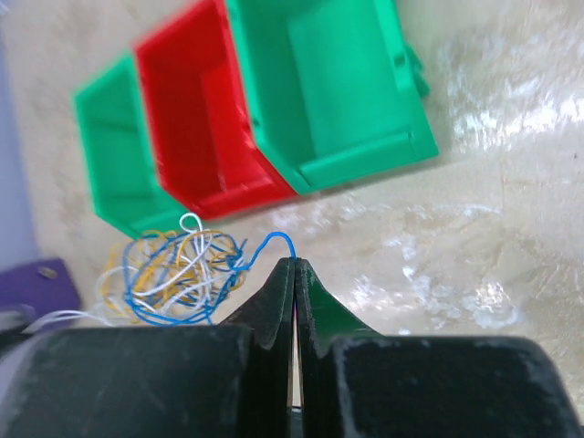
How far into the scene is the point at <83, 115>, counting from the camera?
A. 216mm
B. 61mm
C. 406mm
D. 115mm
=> C.
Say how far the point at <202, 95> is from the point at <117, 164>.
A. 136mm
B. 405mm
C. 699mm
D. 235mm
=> A.
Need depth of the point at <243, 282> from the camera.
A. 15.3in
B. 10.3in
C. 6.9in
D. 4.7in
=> A.
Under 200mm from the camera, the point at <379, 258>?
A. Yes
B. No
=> B.
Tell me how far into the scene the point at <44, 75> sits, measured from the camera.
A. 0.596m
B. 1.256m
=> A.
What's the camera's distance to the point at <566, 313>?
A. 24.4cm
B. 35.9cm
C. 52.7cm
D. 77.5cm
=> A.
